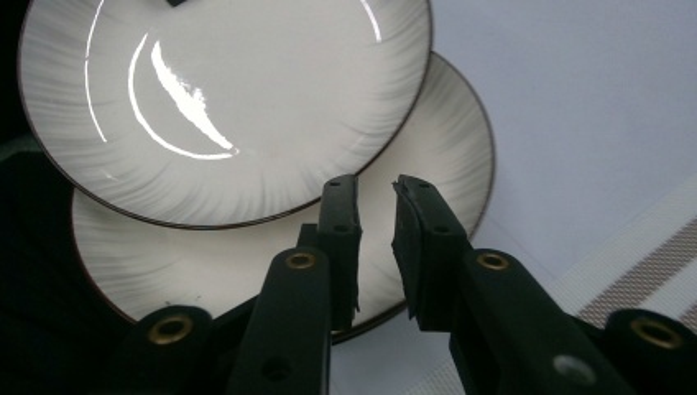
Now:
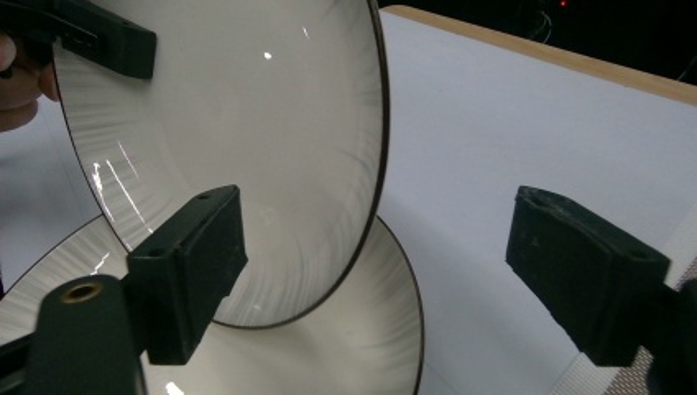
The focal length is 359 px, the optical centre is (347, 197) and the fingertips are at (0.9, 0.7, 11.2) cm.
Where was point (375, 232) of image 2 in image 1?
[441, 78]
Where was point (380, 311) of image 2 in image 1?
[446, 157]
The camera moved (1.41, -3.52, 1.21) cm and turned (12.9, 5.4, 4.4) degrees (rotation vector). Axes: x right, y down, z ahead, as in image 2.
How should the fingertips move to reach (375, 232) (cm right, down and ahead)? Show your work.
In image 1: (441, 78)
Lens distortion: small
Without the rotation = (441, 78) rotated by (-12.9, -5.4, -4.4) degrees = (396, 159)
Parallax in y = 159 - 232 = -73 px
Pixels from centre = 159 - 197 = -38 px
Depth = (focal length · move down - pixels from centre · move ahead) / parallax = (359 · (-3.52) - (-38) · 1.21) / (-73) = (-1263.68 - (-45.98)) / (-73) = -1217.7 / (-73) = 16.7 cm
Right of the camera = (x - centre x) · depth / focal length = (375 - 347) · 16.7 / 359 = 1.3 cm
Down from the camera = (y - centre y) · depth / focal length = (232 - 197) · 16.7 / 359 = 1.6 cm
From the fingertips = (right, down, depth) - fingertips = (1.3, 1.6, 16.7) - (0.9, 0.7, 11.2) = (0.4, 0.9, 5.5) cm
If I closed now, would that point be between the fingertips? no
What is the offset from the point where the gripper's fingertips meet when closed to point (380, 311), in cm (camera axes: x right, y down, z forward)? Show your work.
In image 1: (446, 157)
Lens distortion: small
Without the rotation = (446, 157) rotated by (-12.9, -5.4, -4.4) degrees = (410, 232)
Parallax in y = 232 - 311 = -79 px
Pixels from centre = 232 - 197 = 35 px
Depth = (focal length · move down - pixels from centre · move ahead) / parallax = (359 · (-3.52) - 35 · 1.21) / (-79) = (-1263.68 - 42.35) / (-79) = -1306.03 / (-79) = 16.5 cm
Right of the camera = (x - centre x) · depth / focal length = (380 - 347) · 16.5 / 359 = 1.5 cm
Down from the camera = (y - centre y) · depth / focal length = (311 - 197) · 16.5 / 359 = 5.2 cm
From the fingertips = (right, down, depth) - fingertips = (1.5, 5.2, 16.5) - (0.9, 0.7, 11.2) = (0.6, 4.5, 5.3) cm
If I closed now, would that point be between the fingertips? no
